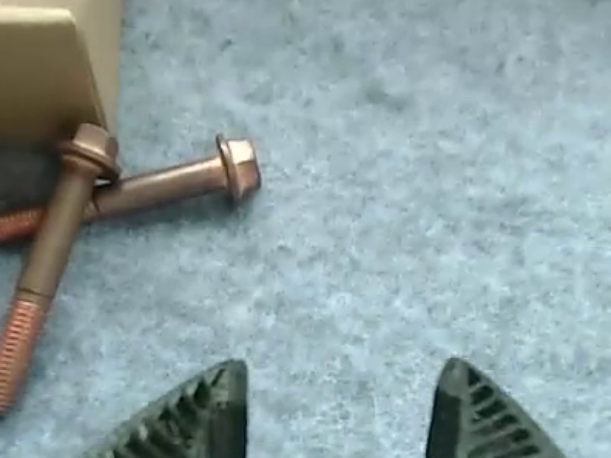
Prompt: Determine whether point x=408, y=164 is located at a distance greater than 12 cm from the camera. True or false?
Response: true

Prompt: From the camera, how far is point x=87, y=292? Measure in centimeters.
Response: Close to 18.4 cm.

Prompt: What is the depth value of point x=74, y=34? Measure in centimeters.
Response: 16.8 cm or so.

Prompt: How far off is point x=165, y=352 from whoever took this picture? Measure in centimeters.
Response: The camera is 18.0 cm from point x=165, y=352.

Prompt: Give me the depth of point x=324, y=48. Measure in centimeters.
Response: Point x=324, y=48 sits about 23.0 cm away.

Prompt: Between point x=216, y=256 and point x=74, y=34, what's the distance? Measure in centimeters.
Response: Roughly 6.7 cm in a straight line.

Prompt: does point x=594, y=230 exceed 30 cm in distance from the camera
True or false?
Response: false

